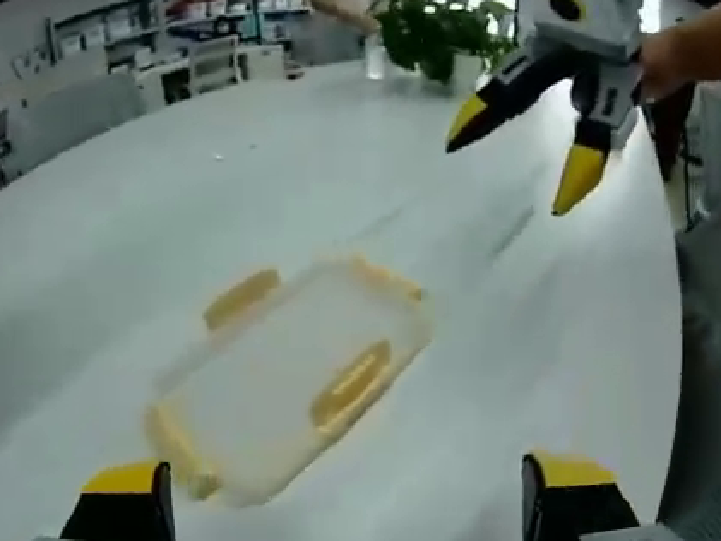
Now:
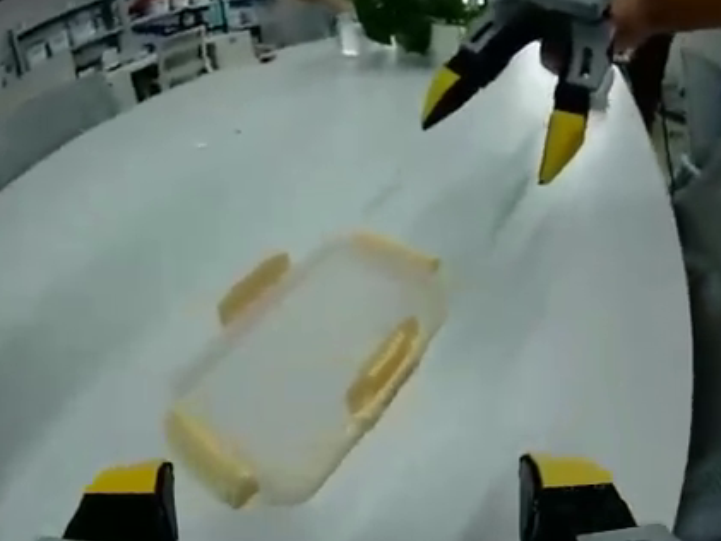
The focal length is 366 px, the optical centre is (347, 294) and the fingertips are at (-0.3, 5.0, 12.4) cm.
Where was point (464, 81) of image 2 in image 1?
[492, 110]
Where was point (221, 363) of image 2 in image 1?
[204, 367]
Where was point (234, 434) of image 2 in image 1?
[206, 434]
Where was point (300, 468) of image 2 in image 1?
[263, 471]
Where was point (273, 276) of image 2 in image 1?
[260, 291]
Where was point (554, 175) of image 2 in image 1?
[568, 208]
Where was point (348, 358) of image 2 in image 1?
[321, 375]
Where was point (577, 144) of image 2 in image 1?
[595, 180]
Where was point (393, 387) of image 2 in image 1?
[359, 407]
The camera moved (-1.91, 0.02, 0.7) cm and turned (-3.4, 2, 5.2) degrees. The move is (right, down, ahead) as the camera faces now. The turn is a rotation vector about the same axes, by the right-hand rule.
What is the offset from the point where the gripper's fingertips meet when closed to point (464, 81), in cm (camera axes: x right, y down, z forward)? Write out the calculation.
Same point in image 1: (492, 110)
Lens distortion: too large to triangulate
Estimated depth ≈ 21.5 cm
Right of the camera ≈ 8.2 cm
Down from the camera ≈ -15.0 cm
Offset = (right, down, depth) - fingertips = (8.2, -15.0, 21.5) - (-0.3, 5.0, 12.4) = (8.5, -20.0, 9.1) cm
Is that point where the fingertips would close? no
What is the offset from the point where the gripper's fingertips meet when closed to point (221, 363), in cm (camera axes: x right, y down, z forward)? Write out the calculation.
Same point in image 1: (204, 367)
Lens distortion: too large to triangulate
Estimated depth ≈ 21.9 cm
Right of the camera ≈ -8.0 cm
Down from the camera ≈ 4.4 cm
Offset = (right, down, depth) - fingertips = (-8.0, 4.4, 21.9) - (-0.3, 5.0, 12.4) = (-7.7, -0.6, 9.5) cm
Is that point where the fingertips would close? no
